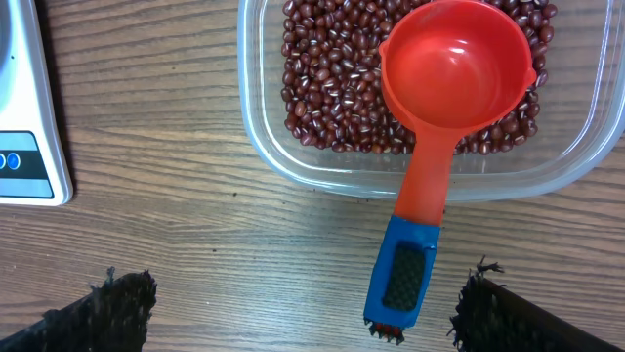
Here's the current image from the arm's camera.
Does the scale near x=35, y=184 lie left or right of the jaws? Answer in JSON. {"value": "left"}
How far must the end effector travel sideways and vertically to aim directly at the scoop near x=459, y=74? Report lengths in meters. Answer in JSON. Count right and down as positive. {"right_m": 0.074, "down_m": -0.051}
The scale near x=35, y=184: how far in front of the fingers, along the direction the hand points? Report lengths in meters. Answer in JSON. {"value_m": 0.151}
